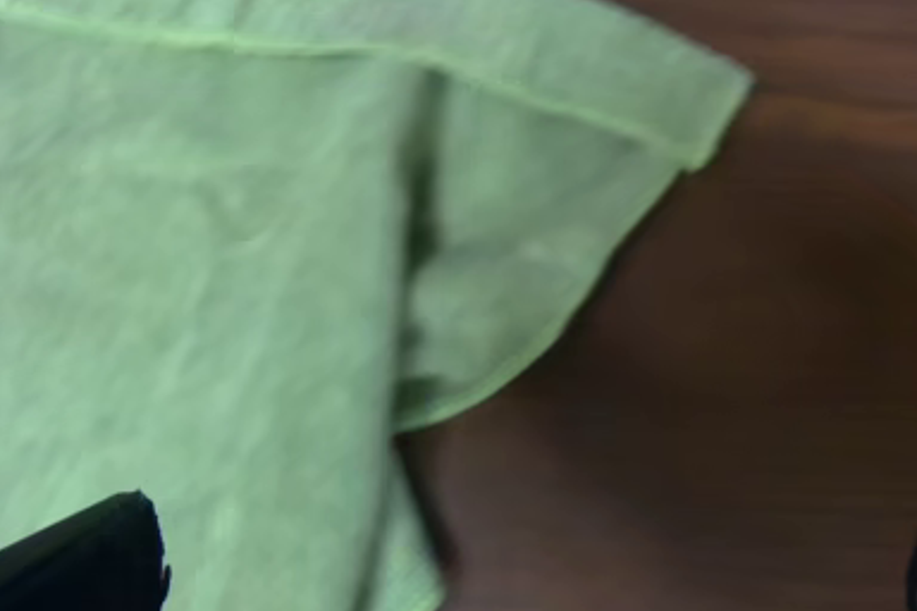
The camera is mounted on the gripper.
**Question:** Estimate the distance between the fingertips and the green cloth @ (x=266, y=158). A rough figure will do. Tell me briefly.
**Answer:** 0.19 m away.

